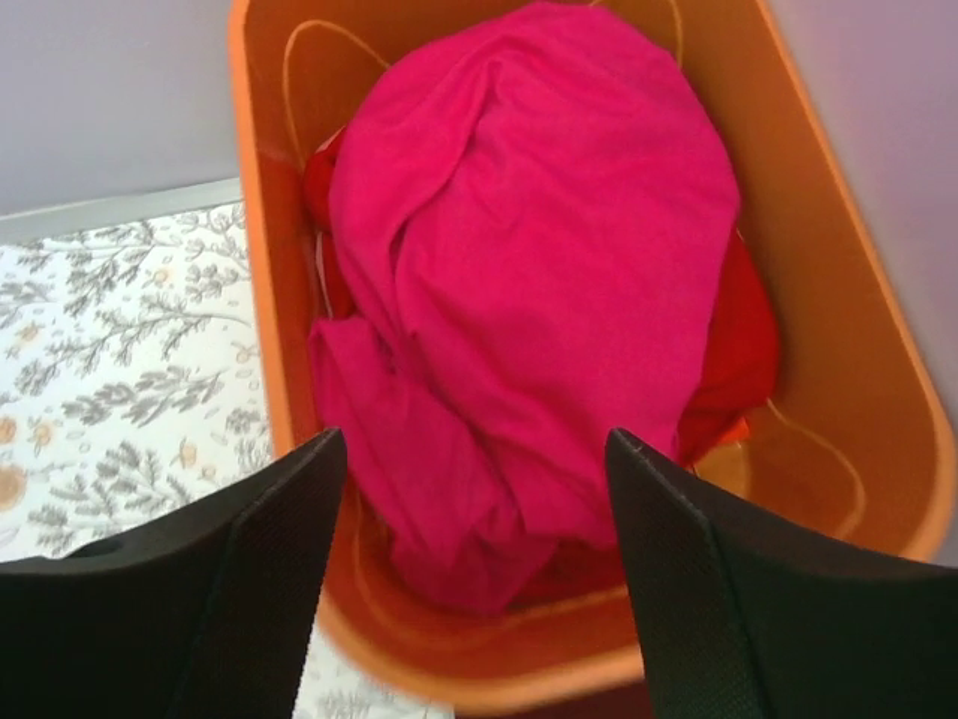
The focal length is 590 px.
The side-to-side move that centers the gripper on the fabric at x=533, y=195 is 28 mm to the right.
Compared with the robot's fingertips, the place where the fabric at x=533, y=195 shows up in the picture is higher.
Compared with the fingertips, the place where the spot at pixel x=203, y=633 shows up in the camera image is lower.
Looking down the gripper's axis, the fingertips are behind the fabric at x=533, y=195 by 177 mm.
